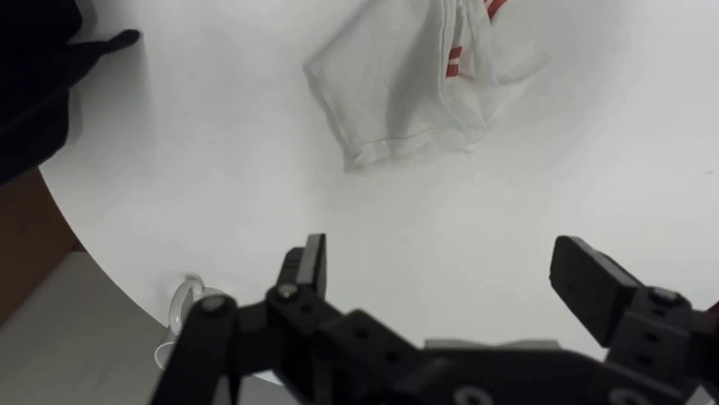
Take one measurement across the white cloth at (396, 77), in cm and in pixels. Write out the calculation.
Physical size: about 22.7 cm
Edge pixels: (315, 91), (542, 54)
Apparent size = sqrt((542 - 315)^2 + (91 - 54)^2) = 230 px
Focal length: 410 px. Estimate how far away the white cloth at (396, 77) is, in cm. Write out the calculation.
Distance from the camera = focal length * physical size / apparent size = 410 * 22.7 / 230 = 40.5 cm
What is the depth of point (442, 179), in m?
0.480
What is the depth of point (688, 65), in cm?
39.6
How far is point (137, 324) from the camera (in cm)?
152.0
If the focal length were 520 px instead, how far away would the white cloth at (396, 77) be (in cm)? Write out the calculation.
Distance from the camera = focal length * physical size / apparent size = 520 * 22.7 / 230 = 51.3 cm
